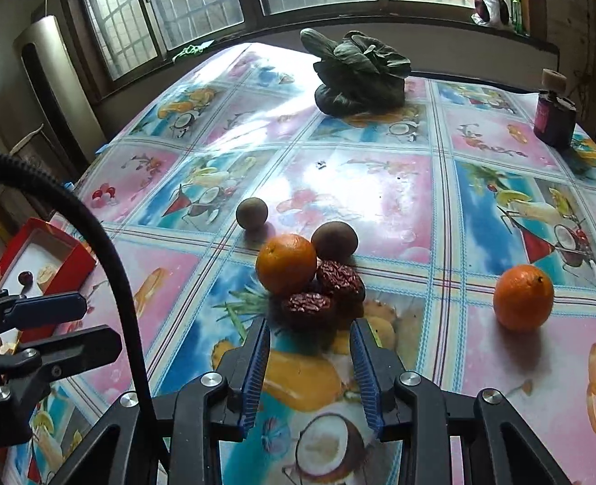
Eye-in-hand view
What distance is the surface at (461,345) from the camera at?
~11 centimetres.
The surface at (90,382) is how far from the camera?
~14 centimetres.
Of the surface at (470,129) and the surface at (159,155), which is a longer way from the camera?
The surface at (159,155).
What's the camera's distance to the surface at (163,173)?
~32 centimetres.
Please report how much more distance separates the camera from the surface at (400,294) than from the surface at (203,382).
~7 centimetres.
